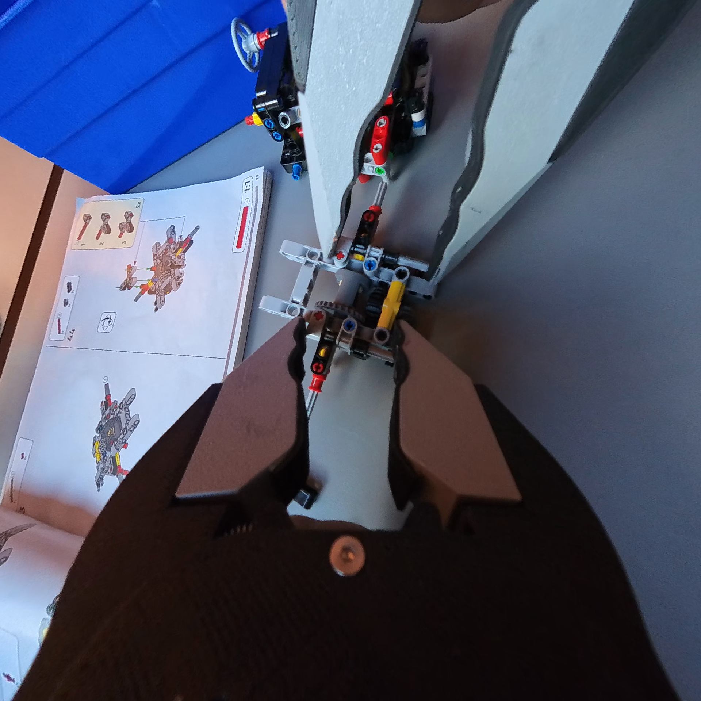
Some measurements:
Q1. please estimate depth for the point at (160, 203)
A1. Approx. 23 cm

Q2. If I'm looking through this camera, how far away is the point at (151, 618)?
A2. Approx. 4 cm

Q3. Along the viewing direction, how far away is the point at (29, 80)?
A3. Approx. 17 cm

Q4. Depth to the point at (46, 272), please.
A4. Approx. 27 cm

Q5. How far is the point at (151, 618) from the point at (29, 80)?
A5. Approx. 28 cm

